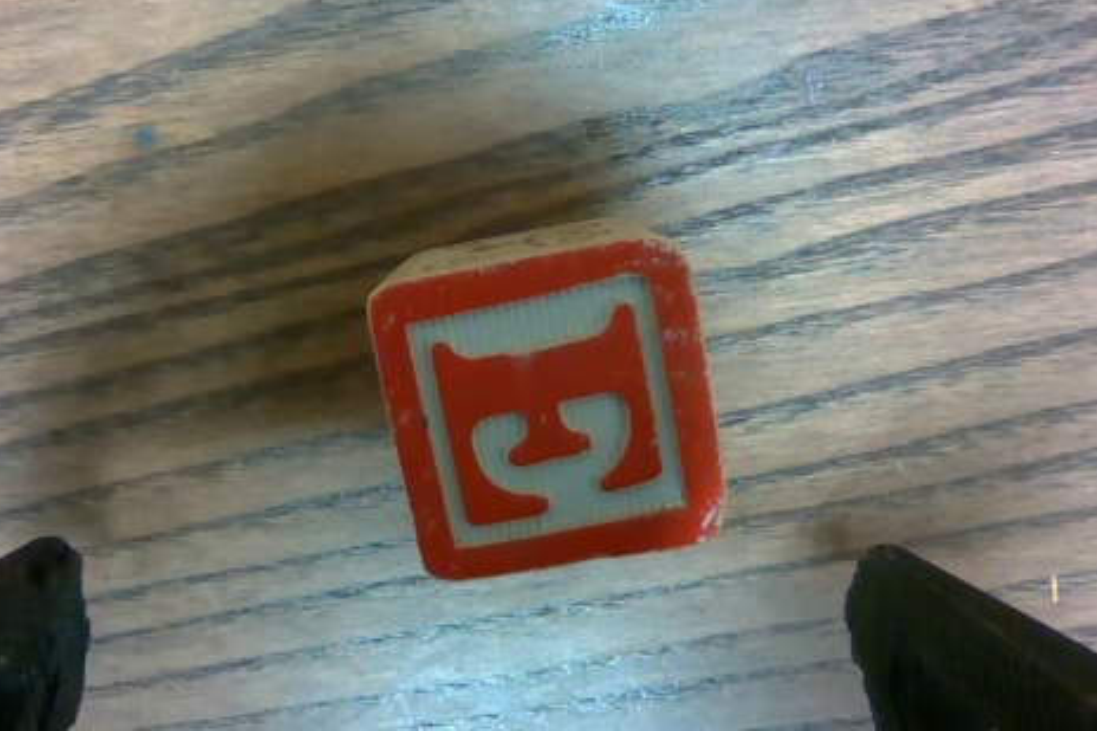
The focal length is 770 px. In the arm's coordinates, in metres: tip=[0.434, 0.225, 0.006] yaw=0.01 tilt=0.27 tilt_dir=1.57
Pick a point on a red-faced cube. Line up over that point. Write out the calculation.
Red-faced cube: at (547, 429)
Going straight down, the gripper lands at: (483, 540)
Error right in the image ≈ 0.006 m
Error up in the image ≈ 0.026 m
Image right, in the arm's axes = (cos(yaw), sin(yaw)) = (cos(0.01), sin(0.01)) = (1.000, 0.010)
Image up, in the arm's axes = (-sin(yaw), cos(yaw)) = (-0.010, 1.000)
Move = error right × image right + error up × image up = 0.006 × (1.000, 0.010) + 0.026 × (-0.010, 1.000) = (0.006, 0.026) m
Target = tip + move = (0.434, 0.225) + (0.006, 0.026) = (0.440, 0.251) m
Distance to move = √(0.006² + 0.026²) = 0.027 m
Lined up before the move (within 0.02 m)? 0.027 ≥ 0.02, so no
